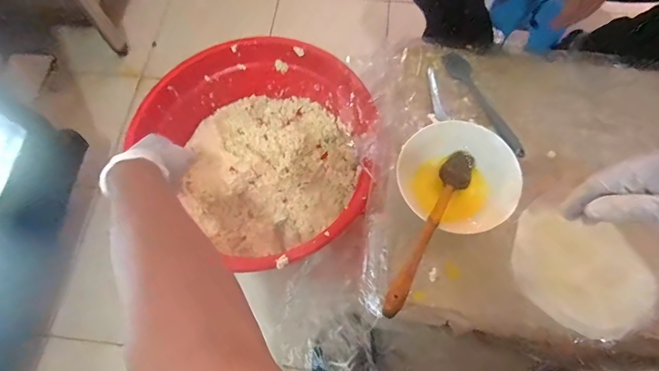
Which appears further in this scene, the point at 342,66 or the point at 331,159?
the point at 331,159

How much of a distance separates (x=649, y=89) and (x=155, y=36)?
1.075 meters

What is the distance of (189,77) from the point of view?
71.1cm

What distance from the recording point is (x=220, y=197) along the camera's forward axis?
0.722 m

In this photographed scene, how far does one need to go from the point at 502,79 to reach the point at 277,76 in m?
0.425

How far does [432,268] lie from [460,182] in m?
0.125

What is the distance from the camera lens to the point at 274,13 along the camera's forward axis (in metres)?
1.022

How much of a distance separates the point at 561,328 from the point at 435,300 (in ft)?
0.500

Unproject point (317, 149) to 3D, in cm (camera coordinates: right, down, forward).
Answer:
(-2.3, -7.2, 75.9)

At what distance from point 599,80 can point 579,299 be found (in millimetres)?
334

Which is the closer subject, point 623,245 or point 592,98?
point 623,245

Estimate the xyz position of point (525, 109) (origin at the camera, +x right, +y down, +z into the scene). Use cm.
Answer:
(29.5, -11.4, 56.1)

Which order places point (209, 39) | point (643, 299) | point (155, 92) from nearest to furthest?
point (643, 299), point (155, 92), point (209, 39)

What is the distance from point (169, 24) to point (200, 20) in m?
0.084

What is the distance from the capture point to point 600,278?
476mm

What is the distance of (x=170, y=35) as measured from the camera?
1009 mm

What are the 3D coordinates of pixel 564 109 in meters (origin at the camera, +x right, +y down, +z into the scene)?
(0.354, -0.114, 0.561)

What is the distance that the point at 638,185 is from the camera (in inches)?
12.19

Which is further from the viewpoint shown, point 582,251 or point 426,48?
point 426,48

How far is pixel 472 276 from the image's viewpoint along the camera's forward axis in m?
0.480

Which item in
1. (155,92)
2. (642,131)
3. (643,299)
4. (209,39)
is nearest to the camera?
(643,299)

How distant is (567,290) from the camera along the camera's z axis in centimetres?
47.1

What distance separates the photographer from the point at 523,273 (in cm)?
47.7
